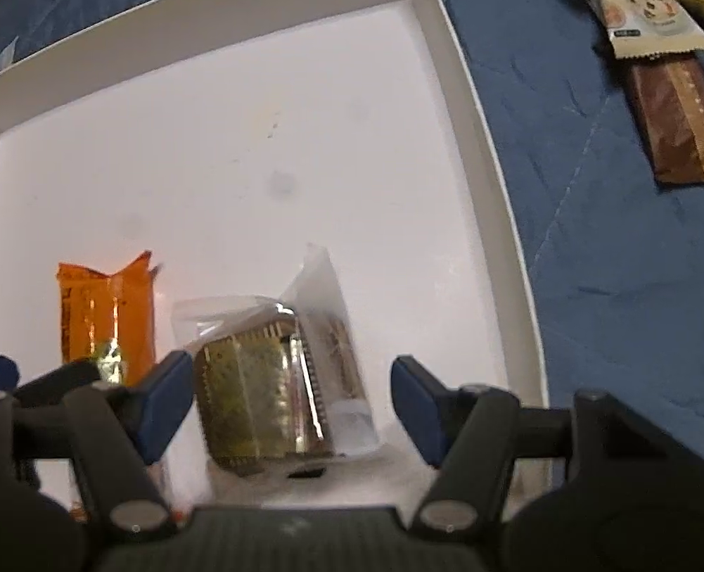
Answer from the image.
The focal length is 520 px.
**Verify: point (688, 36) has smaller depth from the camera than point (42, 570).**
nope

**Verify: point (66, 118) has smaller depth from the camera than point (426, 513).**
nope

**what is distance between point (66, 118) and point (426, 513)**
The Euclidean distance from point (66, 118) to point (426, 513) measures 0.326 m.

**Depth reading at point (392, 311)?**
The distance between the camera and point (392, 311) comes out to 0.215 m.

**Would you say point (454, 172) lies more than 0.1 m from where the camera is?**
yep

